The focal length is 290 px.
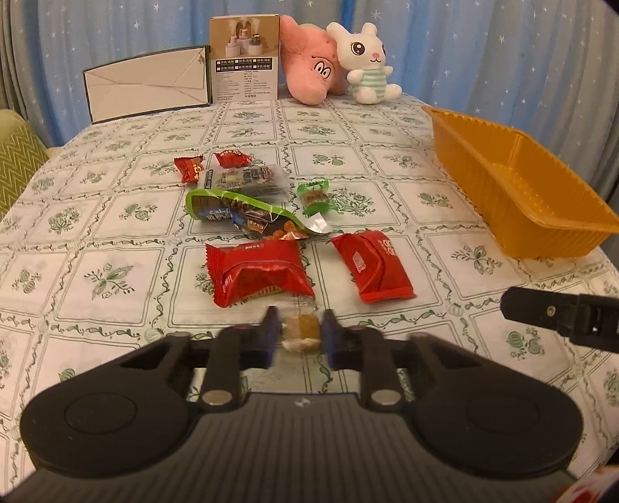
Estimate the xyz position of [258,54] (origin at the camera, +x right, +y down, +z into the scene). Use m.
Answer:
(-0.083, -0.361, 0.460)

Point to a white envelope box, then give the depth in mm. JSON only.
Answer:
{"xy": [149, 83], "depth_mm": 437}

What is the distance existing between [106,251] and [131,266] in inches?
1.37

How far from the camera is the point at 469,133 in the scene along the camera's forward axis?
1.180 feet

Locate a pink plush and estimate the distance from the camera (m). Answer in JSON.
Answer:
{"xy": [310, 66], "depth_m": 0.487}

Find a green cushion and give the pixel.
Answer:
(17, 166)

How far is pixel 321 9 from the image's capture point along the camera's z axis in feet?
1.79

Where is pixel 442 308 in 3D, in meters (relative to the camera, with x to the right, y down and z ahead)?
(0.097, 0.044, 0.181)

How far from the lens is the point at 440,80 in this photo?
701 millimetres

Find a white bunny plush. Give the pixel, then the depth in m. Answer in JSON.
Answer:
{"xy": [368, 62], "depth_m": 0.473}

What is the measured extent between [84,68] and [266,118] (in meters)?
0.94

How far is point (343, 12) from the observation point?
562mm

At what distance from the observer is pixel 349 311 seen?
0.18 m

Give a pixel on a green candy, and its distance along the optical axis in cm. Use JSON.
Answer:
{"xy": [315, 195], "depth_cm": 25.0}

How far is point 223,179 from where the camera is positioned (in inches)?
9.93

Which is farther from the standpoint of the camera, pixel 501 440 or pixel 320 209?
pixel 320 209

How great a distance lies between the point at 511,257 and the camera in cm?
22.1

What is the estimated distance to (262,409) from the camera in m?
0.06

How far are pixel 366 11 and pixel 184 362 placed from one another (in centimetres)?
81.6

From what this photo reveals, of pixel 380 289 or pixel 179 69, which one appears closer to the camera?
pixel 380 289

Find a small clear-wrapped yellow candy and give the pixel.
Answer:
[300, 329]

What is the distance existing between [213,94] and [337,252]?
467 millimetres

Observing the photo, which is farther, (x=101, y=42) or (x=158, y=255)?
(x=101, y=42)
